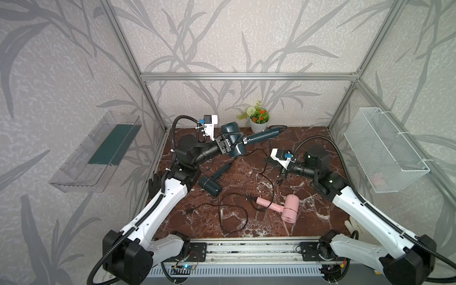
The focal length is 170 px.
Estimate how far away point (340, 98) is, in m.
1.095
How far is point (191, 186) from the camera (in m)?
0.560
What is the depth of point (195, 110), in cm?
115.8
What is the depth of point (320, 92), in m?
1.070
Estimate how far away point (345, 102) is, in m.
1.077
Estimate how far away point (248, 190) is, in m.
0.935
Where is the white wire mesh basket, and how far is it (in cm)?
(388, 161), 64.6 cm
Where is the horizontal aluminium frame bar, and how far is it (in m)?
(349, 76), 0.951 m
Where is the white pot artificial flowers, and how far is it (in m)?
(259, 117), 1.077 m
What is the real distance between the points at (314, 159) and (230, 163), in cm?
57.3
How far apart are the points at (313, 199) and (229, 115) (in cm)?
72.3
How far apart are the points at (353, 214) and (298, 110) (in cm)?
81.0
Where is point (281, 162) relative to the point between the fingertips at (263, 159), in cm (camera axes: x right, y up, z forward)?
4.9, 0.0, -9.9
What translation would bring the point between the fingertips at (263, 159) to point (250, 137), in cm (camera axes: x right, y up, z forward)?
-5.2, 8.4, -5.3
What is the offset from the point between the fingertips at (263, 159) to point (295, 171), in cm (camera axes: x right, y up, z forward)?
10.2, -3.2, -7.5
